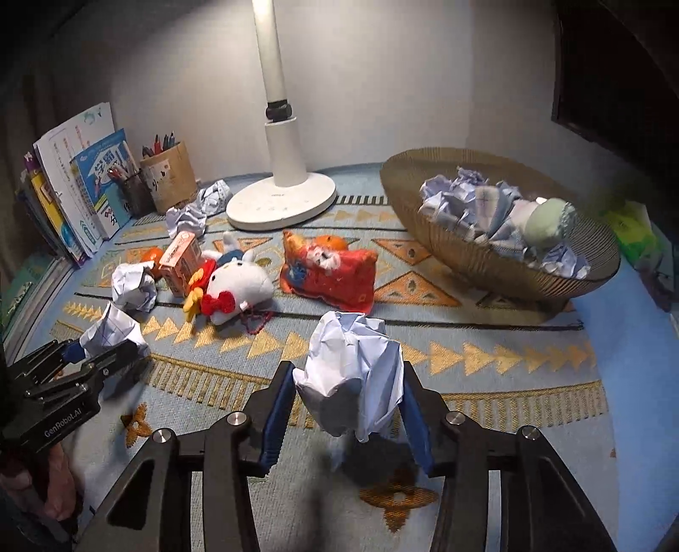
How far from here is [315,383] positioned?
98 mm

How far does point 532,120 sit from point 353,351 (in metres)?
0.462

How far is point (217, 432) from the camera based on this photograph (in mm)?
66

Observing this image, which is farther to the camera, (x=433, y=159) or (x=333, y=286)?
(x=433, y=159)

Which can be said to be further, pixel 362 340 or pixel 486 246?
pixel 486 246

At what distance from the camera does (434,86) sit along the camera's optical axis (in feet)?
0.892

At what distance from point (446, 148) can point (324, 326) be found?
12.71 inches

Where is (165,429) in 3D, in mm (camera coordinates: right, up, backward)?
(-58, -42, -64)

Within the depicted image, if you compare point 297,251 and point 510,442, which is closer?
point 510,442

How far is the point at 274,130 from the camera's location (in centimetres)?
29.2

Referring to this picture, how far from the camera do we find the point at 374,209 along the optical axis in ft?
1.060

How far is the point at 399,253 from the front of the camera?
0.853 feet

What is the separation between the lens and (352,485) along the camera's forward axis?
0.125 m

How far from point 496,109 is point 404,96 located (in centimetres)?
14.9

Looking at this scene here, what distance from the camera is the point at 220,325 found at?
0.213 meters

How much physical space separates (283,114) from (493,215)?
0.291 metres

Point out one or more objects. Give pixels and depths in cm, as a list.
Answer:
- woven basket (426, 226): 17.1 cm
- pale green toy (548, 221): 15.0 cm

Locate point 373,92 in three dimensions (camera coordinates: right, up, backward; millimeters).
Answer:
(46, 311, -298)
